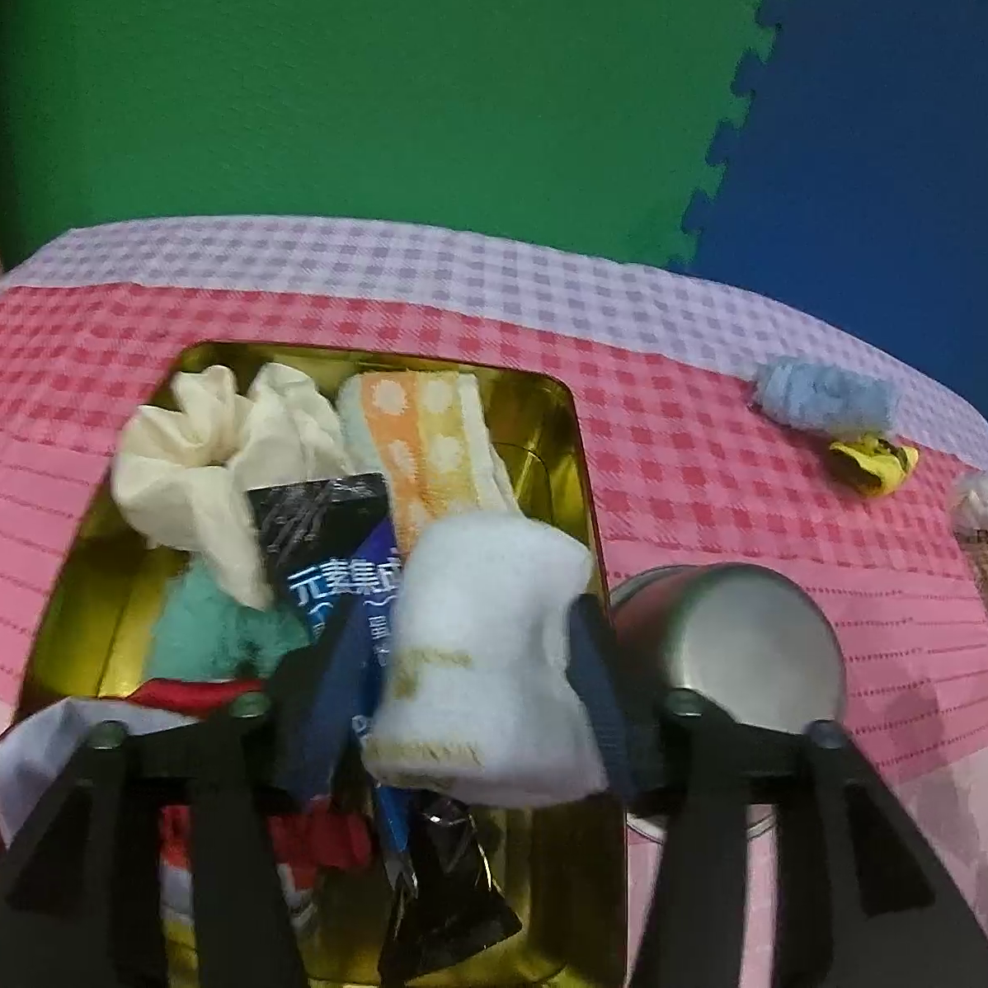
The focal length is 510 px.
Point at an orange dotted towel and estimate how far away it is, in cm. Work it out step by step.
Position in the image: (431, 444)
Opposite edges: (373, 466), (488, 428)
Size in pixels = sqrt((488 - 373)**2 + (466 - 428)**2) = 121 px
Physical size ~ 4.6 cm
Depth = focal length * physical size / size in pixels = 510 * 4.6 / 121 = 19.4 cm
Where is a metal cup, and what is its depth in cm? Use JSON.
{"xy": [736, 642], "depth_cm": 15.2}
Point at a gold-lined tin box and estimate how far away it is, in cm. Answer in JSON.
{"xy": [555, 444], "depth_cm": 20.7}
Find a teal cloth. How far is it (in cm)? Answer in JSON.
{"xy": [209, 626], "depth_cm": 13.2}
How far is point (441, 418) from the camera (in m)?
0.19
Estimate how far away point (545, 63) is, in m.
0.30
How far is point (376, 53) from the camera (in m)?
0.29
